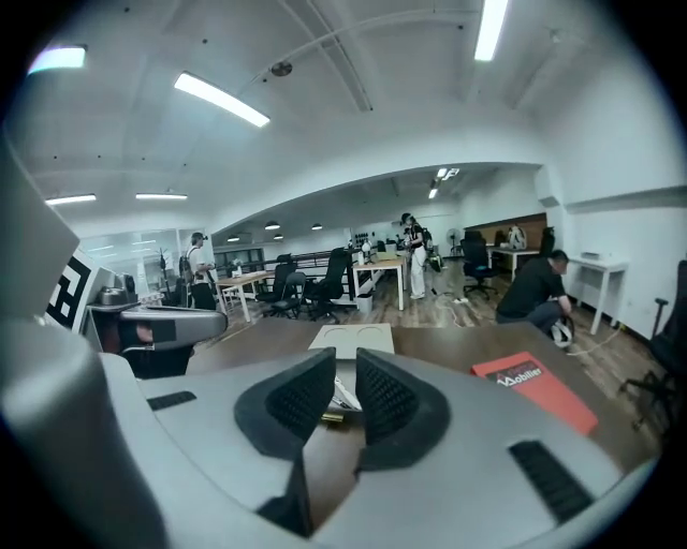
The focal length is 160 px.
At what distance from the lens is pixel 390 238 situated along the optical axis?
17.005ft

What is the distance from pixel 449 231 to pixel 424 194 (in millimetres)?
1462

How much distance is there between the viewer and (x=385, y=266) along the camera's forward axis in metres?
2.249

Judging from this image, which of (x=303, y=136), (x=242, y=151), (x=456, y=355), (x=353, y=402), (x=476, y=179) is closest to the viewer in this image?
(x=353, y=402)

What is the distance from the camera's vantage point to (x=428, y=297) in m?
2.568

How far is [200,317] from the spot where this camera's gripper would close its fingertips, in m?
0.133

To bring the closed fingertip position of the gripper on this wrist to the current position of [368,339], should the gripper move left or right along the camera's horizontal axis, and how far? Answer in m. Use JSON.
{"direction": "right", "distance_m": 0.067}

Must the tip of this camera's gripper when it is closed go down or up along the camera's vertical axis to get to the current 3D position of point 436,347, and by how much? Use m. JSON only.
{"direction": "down", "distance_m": 0.174}

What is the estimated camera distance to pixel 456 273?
3.701 m

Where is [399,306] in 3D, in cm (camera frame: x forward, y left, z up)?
(226.8, -75.9, -51.9)

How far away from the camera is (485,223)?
359.7 cm

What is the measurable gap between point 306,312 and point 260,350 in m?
2.157

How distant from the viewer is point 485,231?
3.694 metres

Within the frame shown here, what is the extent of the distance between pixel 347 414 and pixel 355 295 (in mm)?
2521

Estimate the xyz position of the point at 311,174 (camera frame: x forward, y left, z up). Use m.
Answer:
(2.450, 0.604, 1.625)

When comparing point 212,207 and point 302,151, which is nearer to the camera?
point 302,151

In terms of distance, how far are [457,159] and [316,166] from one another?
214.2cm

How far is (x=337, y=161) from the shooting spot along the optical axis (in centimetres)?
225.2

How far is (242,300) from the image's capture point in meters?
2.378

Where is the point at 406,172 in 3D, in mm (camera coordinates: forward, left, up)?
(2017, -831, 1404)

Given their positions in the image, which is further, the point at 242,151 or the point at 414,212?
the point at 414,212

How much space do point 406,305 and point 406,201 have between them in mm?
4005

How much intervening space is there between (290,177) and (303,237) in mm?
3025

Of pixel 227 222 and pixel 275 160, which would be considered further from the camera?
pixel 227 222

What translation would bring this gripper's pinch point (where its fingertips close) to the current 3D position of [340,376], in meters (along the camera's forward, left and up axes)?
(0.254, 0.010, -0.212)

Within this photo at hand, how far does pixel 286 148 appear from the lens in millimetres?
2496

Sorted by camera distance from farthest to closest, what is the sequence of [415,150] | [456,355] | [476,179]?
[476,179]
[415,150]
[456,355]
